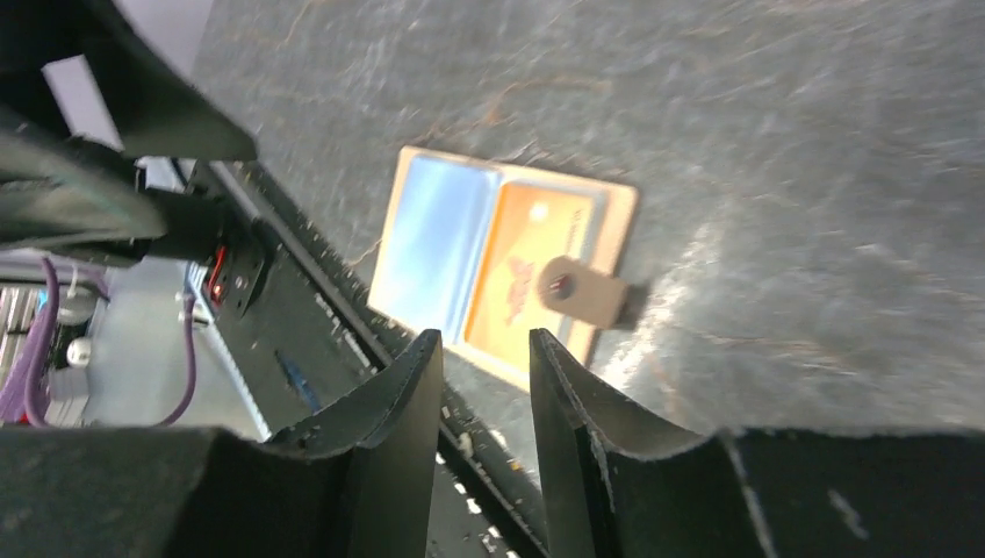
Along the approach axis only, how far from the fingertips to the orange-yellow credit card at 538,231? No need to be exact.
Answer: 9 centimetres.
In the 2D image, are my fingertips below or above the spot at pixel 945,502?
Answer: Above.
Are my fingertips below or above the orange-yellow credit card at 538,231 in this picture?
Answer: Below.
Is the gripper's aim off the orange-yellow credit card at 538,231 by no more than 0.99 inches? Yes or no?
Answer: No.
